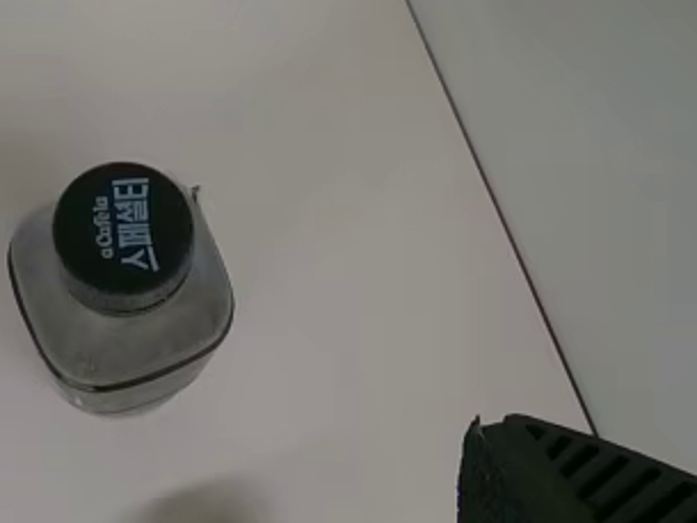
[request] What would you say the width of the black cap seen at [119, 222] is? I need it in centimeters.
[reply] 4 cm, roughly.
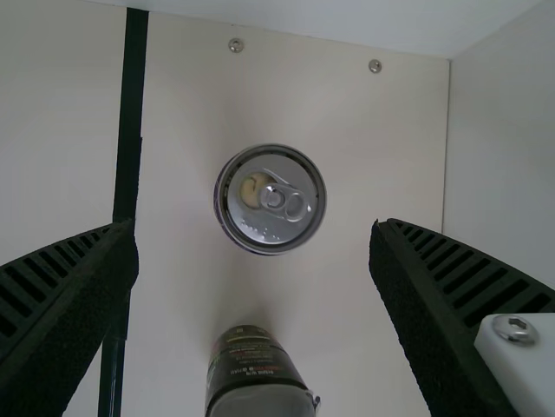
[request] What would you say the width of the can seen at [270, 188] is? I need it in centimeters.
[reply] 6 cm, roughly.
